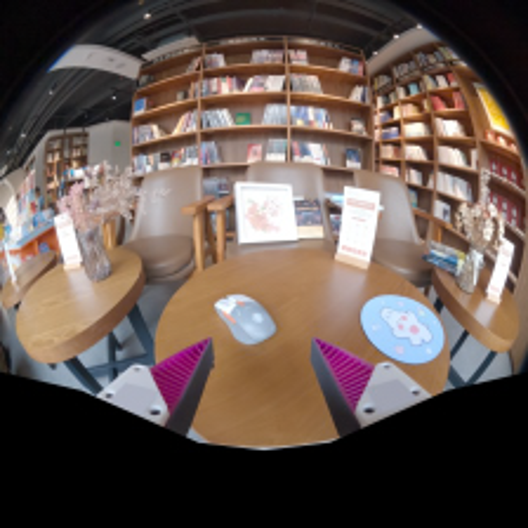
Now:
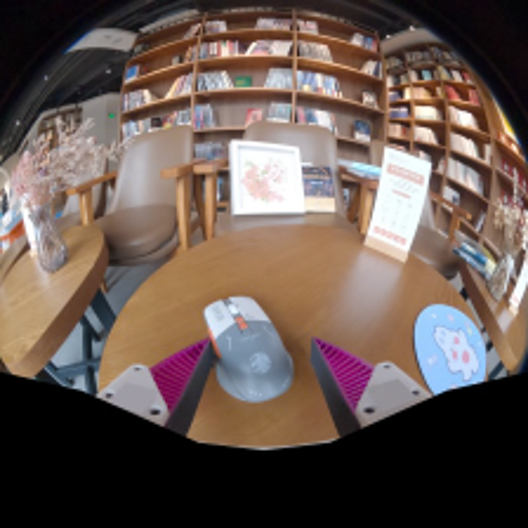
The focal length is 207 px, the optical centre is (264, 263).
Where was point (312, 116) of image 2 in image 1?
[306, 149]
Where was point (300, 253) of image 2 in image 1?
[286, 267]
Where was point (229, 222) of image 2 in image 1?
[236, 249]
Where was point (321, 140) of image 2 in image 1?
[311, 176]
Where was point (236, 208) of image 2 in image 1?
[242, 238]
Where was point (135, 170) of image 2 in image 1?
[153, 204]
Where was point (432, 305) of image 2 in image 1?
[383, 295]
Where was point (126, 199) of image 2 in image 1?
[145, 229]
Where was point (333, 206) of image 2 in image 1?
[322, 232]
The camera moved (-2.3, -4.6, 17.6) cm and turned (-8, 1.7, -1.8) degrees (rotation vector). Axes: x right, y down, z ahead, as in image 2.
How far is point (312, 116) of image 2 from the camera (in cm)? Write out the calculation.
In image 1: (306, 149)
Lens distortion: too large to triangulate
Estimated depth: about 138.3 cm
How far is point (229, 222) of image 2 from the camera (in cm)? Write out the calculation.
In image 1: (236, 249)
Lens distortion: small
Without the rotation = (236, 249) rotated by (8, -1.7, 1.8) degrees = (230, 218)
Shift in y = 218 - 222 = -4 px, too small to triangulate
Estimated depth: about 67.9 cm
